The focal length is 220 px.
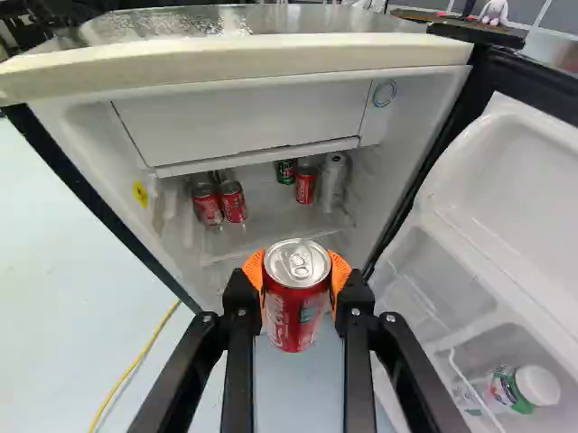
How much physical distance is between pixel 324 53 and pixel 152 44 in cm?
14.2

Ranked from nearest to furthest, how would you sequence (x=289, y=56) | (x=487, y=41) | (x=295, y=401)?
(x=289, y=56) → (x=487, y=41) → (x=295, y=401)

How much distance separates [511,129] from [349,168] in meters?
0.328

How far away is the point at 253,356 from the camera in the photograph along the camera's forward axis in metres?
0.107

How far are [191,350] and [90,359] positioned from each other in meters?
0.907

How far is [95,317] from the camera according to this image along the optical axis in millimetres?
751

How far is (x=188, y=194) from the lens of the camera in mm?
504

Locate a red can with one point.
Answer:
(294, 318)

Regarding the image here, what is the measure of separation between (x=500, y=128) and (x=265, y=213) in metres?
0.520

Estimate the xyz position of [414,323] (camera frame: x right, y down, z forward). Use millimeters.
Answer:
(201, 165, 370)

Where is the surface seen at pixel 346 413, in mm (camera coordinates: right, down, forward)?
(18, 71, 81)

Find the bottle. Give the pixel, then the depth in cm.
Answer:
(536,387), 22.4 cm

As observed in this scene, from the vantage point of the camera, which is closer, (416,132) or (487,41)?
(487,41)

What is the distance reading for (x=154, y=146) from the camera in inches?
10.99

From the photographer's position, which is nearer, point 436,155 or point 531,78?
point 531,78

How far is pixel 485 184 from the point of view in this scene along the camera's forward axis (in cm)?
25.5

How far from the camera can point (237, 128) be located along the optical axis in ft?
0.971

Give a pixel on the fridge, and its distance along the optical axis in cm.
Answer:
(244, 56), 17.3 cm

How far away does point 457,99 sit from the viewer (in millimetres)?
260

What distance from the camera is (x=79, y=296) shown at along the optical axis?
800 mm
